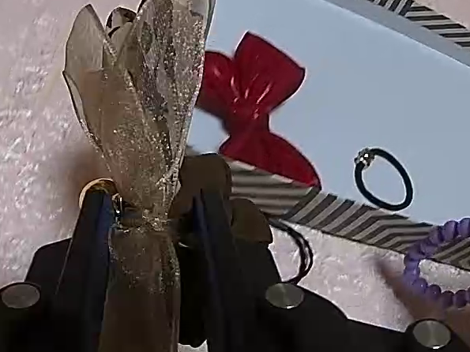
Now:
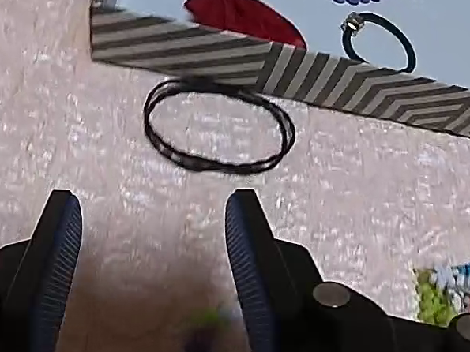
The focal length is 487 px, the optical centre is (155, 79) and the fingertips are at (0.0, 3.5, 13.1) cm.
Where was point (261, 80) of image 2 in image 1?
[290, 213]
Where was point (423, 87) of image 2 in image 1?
[422, 229]
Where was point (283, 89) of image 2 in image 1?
[306, 221]
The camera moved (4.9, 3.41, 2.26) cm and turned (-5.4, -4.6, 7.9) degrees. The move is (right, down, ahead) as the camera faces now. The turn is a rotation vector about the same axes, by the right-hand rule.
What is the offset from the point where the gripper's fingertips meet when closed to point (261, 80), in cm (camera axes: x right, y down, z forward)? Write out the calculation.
In image 1: (290, 213)
Lens distortion: too large to triangulate
Depth ≈ 21.3 cm
Right of the camera = (x − centre x) × depth ÷ focal length = (261 − 155) × 21.3 ÷ 487 = 4.6 cm
Down from the camera = (y − centre y) × depth ÷ focal length = (80 − 79) × 21.3 ÷ 487 = 0.0 cm
From the fingertips = (right, down, depth) − fingertips = (4.6, 0.0, 21.3) − (0.0, 3.5, 13.1) = (4.6, -3.5, 8.2) cm
If I closed now, would that point be between the fingertips? no
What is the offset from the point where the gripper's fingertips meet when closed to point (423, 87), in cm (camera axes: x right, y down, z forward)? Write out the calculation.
In image 1: (422, 229)
Lens distortion: too large to triangulate
Depth ≈ 19.4 cm
Right of the camera ≈ 12.0 cm
Down from the camera ≈ 0.4 cm
From the fingertips = (right, down, depth) − fingertips = (12.0, 0.4, 19.4) − (0.0, 3.5, 13.1) = (12.0, -3.1, 6.3) cm
If I closed now, would that point be between the fingertips? no
